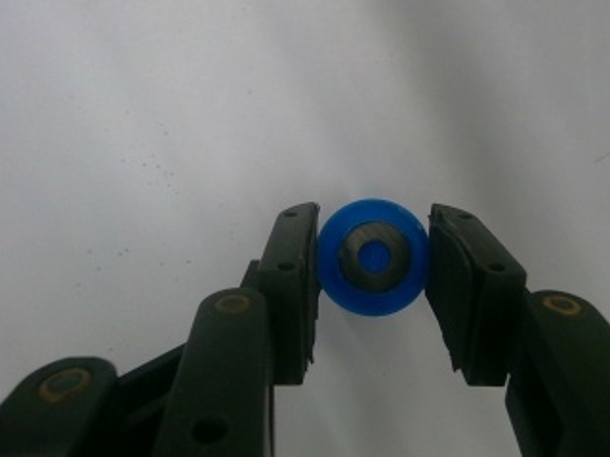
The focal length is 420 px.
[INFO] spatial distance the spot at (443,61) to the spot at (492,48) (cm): 2
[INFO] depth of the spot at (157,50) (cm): 13
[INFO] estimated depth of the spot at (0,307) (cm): 14
